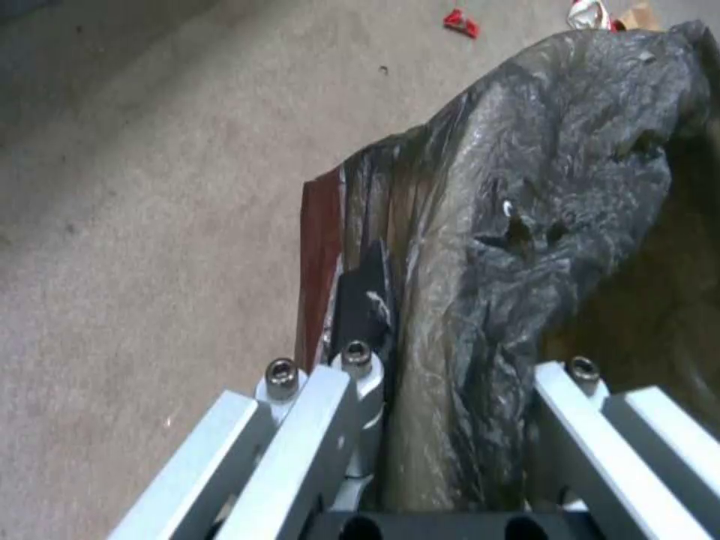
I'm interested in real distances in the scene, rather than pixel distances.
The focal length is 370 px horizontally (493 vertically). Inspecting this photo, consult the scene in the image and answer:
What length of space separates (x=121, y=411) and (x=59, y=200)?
8.00 inches

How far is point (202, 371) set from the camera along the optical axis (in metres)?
0.378

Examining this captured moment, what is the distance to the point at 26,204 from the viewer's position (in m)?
0.395

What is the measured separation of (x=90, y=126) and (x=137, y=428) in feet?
0.980

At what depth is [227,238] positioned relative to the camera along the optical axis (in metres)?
0.440

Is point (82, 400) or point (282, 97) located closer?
point (82, 400)

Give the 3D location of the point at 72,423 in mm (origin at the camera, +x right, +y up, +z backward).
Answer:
(-264, -104, -332)

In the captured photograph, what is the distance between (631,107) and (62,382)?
1.468ft

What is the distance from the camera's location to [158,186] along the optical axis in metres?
0.444

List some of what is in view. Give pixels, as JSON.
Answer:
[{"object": "bag", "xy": [517, 225]}]

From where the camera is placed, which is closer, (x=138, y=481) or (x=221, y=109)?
(x=138, y=481)

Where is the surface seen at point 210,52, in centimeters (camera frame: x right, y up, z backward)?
(-22.7, 25.2, -55.4)

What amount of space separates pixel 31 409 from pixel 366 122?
478 mm

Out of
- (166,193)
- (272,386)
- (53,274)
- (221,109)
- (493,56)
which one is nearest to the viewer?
(272,386)

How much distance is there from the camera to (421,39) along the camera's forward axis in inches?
27.50

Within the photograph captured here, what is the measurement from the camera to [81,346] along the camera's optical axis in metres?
0.357

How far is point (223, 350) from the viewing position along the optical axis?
390mm

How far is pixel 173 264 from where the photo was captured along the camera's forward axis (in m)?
0.411
